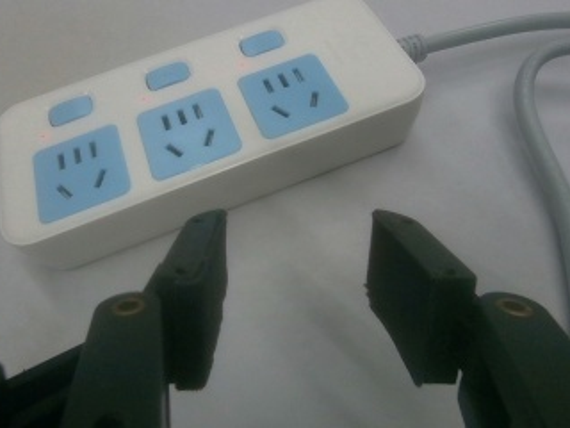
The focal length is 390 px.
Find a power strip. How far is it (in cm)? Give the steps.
Pixel: (198, 129)
Opposite edges: (0, 202), (402, 51)
Apparent size = √((402 - 0)² + (202 - 51)²) = 429 px
Actual size ≈ 16.3 cm
Distance from the camera = focal length × actual size / apparent size = 390 × 16.3 / 429 = 14.8 cm
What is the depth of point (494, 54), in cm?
18.6
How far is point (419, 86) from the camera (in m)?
0.145
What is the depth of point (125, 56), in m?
0.211
